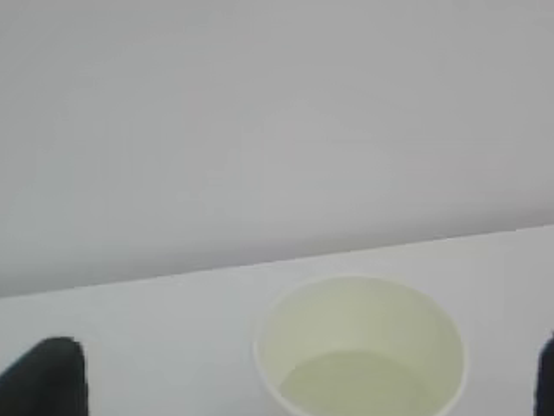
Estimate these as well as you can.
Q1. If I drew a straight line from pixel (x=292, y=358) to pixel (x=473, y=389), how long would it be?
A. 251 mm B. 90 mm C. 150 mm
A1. C.

